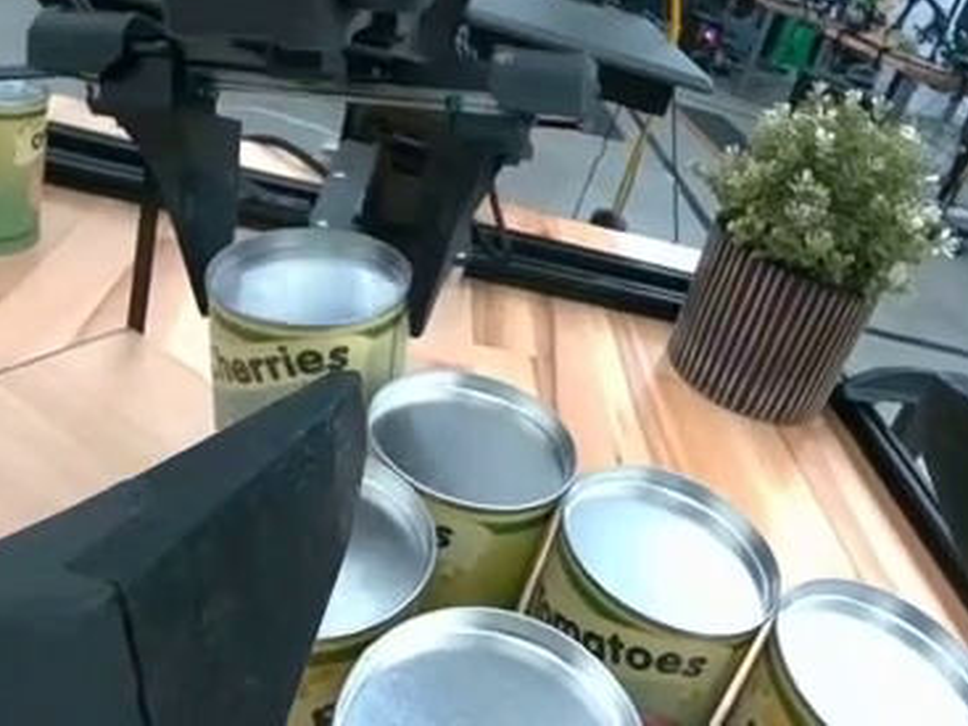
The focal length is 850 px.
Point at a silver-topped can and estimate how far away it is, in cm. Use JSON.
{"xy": [468, 436], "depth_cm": 26.9}
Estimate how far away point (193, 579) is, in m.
0.064
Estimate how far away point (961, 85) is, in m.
3.938
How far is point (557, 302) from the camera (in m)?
0.684
